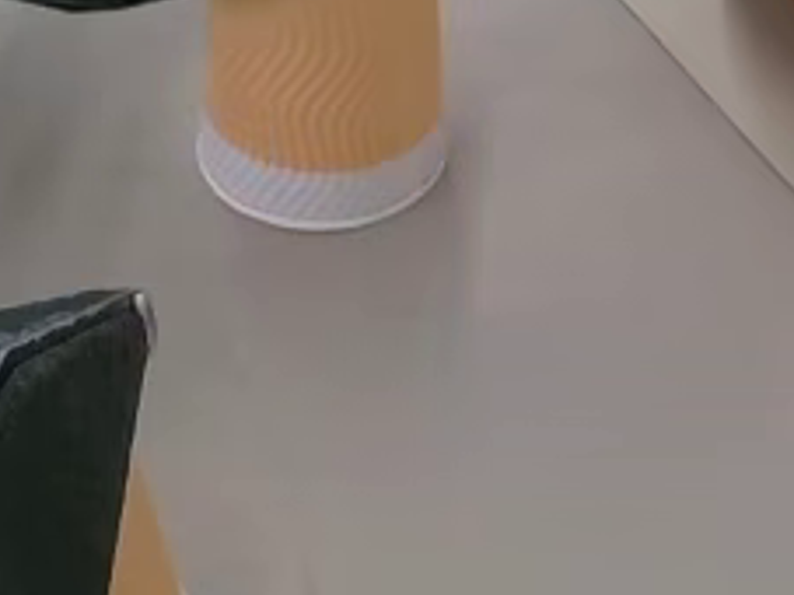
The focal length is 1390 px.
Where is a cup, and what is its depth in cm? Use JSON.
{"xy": [327, 71], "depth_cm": 34.4}
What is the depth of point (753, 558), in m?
0.315
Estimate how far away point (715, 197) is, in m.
0.401
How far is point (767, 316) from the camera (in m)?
0.369
